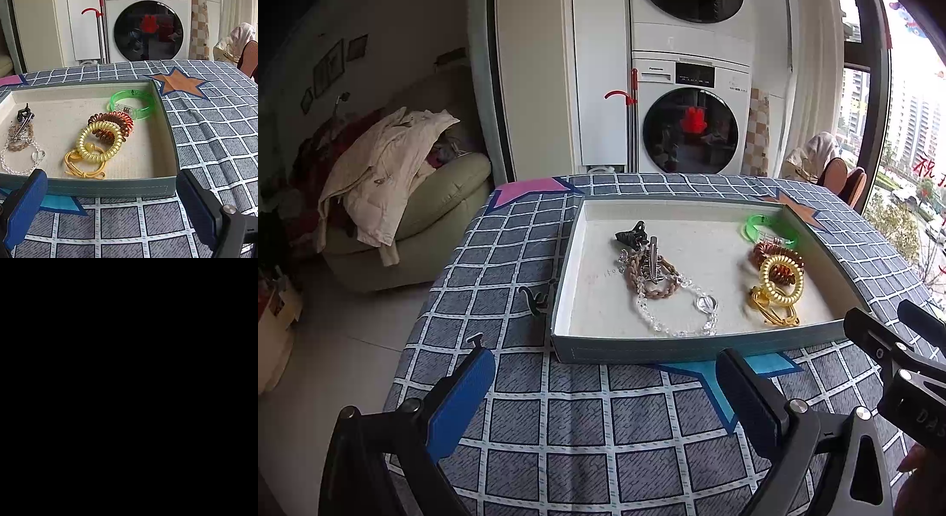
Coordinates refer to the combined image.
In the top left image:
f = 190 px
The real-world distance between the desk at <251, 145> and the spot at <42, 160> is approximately 11.8 in.
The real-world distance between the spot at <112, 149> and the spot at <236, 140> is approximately 7.3 in.
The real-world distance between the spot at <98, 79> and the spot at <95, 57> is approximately 40.0 in.
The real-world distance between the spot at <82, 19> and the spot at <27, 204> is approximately 53.0 in.
